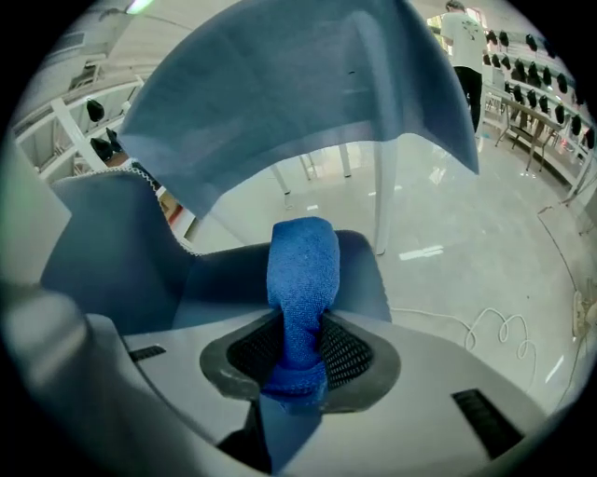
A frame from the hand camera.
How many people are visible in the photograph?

One person is visible, standing in the background at the upper right.

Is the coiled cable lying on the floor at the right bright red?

No, the coiled cable on the floor is white rather than red.

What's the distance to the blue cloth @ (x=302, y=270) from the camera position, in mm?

approx. 104 mm

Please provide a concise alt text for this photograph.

A fisheye view shows a gripper holding a bright blue cloth in a room with a pale, glossy floor.

